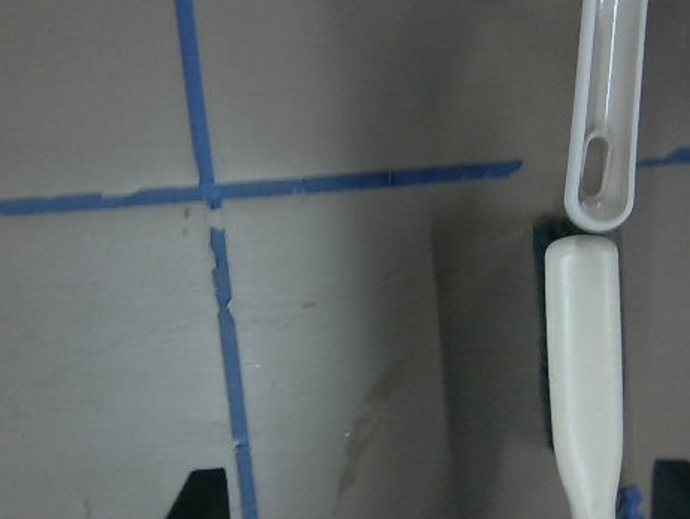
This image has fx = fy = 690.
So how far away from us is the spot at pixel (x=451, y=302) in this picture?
Approximately 0.419 m.
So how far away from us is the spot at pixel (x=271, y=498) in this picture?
Approximately 0.449 m.
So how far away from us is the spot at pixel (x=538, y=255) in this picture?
Approximately 0.411 m.
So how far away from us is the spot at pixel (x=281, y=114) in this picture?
Approximately 0.403 m.
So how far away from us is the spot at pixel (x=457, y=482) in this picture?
Approximately 0.441 m.
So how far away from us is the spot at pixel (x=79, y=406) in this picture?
Approximately 0.442 m.
